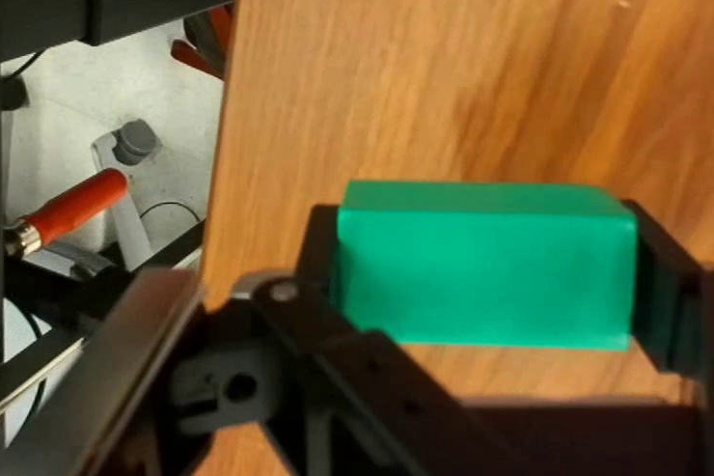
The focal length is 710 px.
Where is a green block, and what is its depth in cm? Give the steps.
Location: (489, 265)
Edge pixels: (480, 344), (486, 184)
Size in pixels = √((486 − 480)² + (344 − 184)²) = 160 px
Real size ≈ 3.6 cm
Distance from the camera = focal length × real size / size in pixels = 710 × 3.6 / 160 = 16.0 cm
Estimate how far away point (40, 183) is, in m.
1.41
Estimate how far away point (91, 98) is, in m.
1.28
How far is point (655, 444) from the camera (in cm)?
8.9
